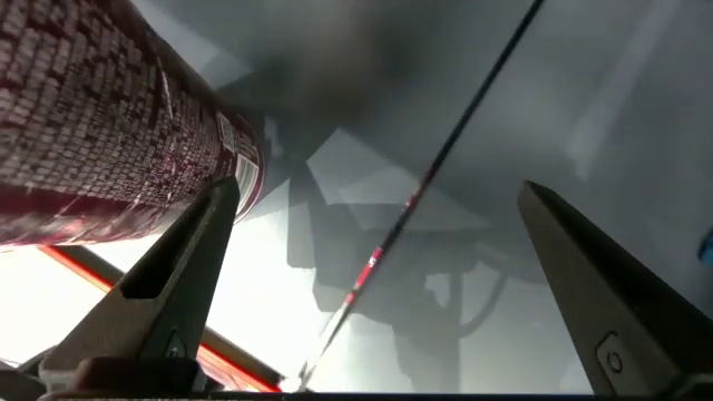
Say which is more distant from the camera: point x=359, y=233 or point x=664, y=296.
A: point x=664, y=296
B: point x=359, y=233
B

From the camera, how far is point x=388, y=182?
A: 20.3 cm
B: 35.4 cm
A

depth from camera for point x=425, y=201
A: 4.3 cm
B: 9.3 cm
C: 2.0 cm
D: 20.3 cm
D

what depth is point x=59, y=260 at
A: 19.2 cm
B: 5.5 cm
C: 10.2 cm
A

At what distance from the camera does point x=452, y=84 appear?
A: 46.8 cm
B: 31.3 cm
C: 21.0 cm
C

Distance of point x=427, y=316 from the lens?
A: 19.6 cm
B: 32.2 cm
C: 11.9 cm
A

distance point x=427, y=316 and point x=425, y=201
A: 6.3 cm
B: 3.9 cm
A

